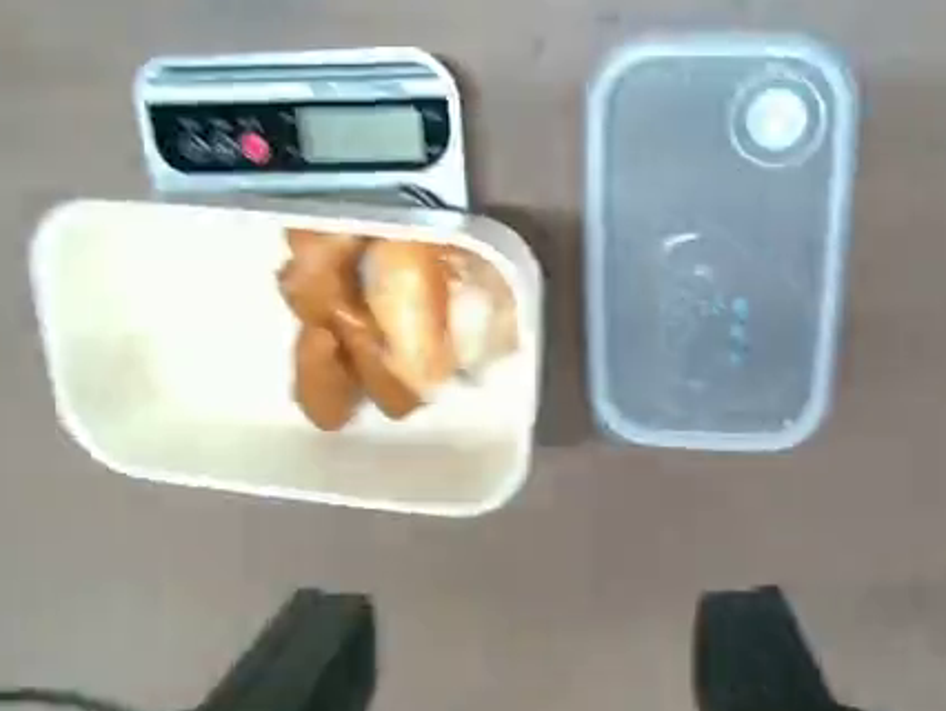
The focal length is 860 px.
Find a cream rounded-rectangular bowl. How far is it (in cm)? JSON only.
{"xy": [167, 321], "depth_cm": 39.6}
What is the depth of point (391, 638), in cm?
49.8
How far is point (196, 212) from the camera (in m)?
0.317
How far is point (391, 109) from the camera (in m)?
0.365
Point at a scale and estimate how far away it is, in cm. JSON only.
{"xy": [318, 121], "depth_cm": 37.1}
